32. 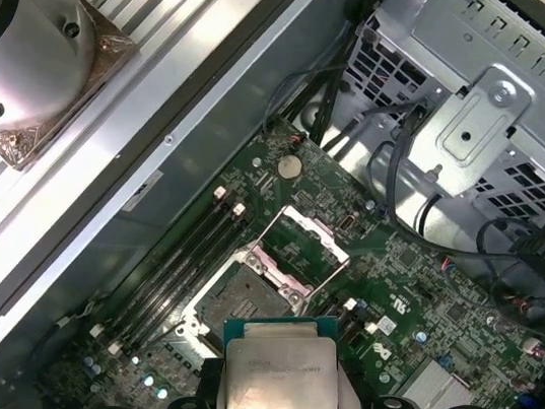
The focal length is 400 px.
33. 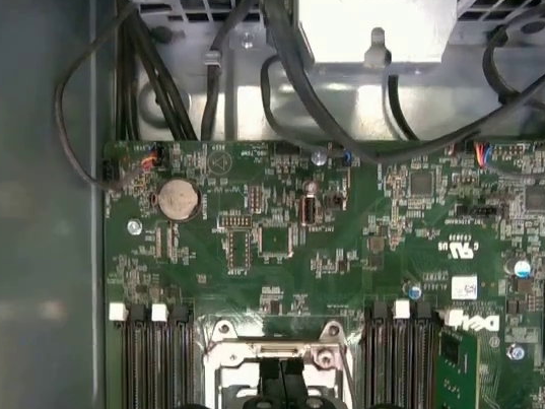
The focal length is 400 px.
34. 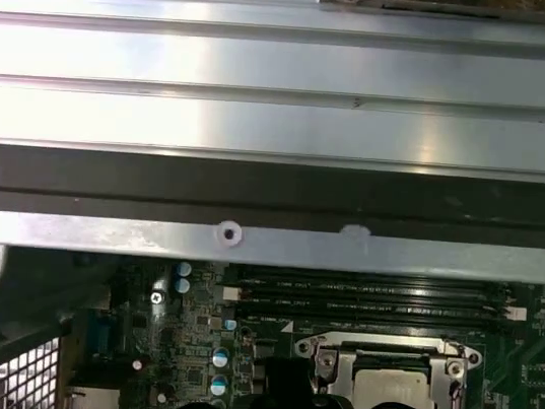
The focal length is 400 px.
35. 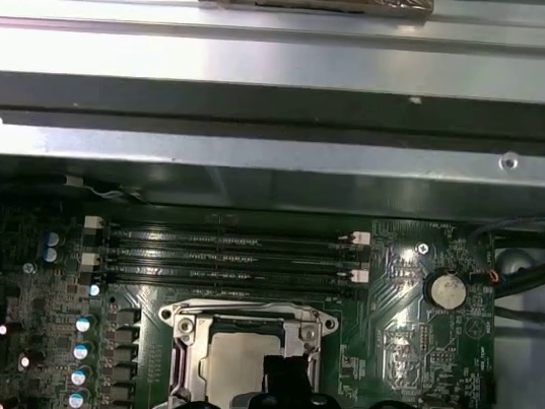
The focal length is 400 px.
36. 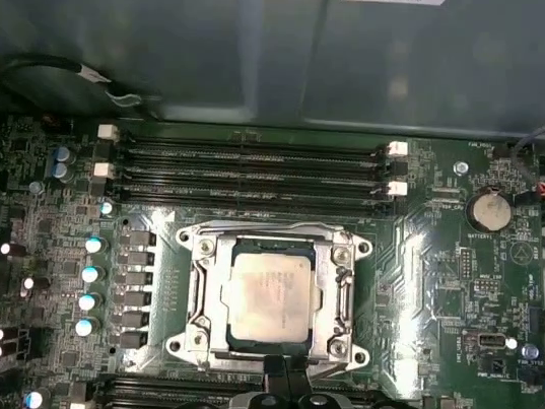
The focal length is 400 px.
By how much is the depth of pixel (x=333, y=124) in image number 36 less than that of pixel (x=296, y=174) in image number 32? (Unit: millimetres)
116

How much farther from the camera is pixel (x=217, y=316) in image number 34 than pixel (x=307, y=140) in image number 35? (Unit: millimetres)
127

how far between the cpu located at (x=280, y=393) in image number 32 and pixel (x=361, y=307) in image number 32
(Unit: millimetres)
173

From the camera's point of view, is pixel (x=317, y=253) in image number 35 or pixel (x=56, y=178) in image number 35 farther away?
pixel (x=317, y=253) in image number 35

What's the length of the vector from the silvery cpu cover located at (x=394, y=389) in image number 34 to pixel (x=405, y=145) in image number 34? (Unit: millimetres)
143

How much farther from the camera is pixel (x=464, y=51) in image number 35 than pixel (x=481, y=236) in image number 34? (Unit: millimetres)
210

